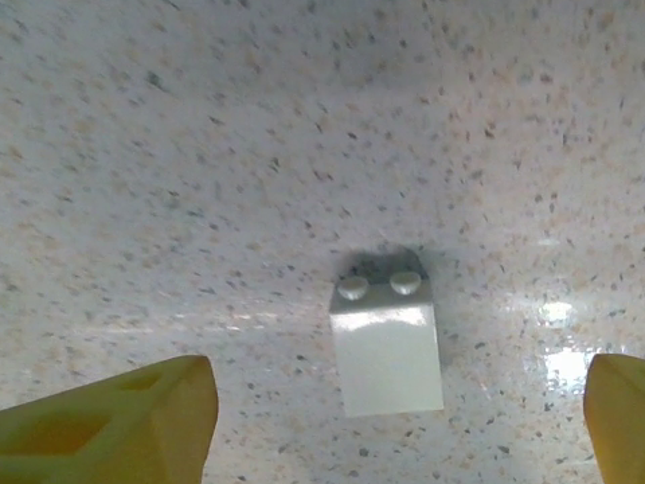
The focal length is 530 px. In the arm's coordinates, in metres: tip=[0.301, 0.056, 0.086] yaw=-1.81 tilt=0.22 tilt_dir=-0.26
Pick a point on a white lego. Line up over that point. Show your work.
White lego: at (387, 346)
Going straight down, the gripper lands at: (397, 241)
Error right in the picture ≈ -0.003 m
Error up in the picture ≈ -0.029 m
Picture right, in the arm's axes = (cos(yaw), sin(yaw)) = (cos(-1.81), sin(-1.81)) = (-0.237, -0.972)
Picture up, in the arm's axes = (-sin(yaw), cos(yaw)) = (0.972, -0.237)
Move = error right × picture right + error up × picture up = -0.003 × (-0.237, -0.972) + (-0.029) × (0.972, -0.237) = (-0.027, 0.010) m
New position = tip + move = (0.301, 0.056) + (-0.027, 0.010) = (0.274, 0.066) m
Distance to move = √((-0.027)² + 0.010²) = 0.029 m
Lined up to begin with (within 0.02 m)? 0.029 ≥ 0.02, so no
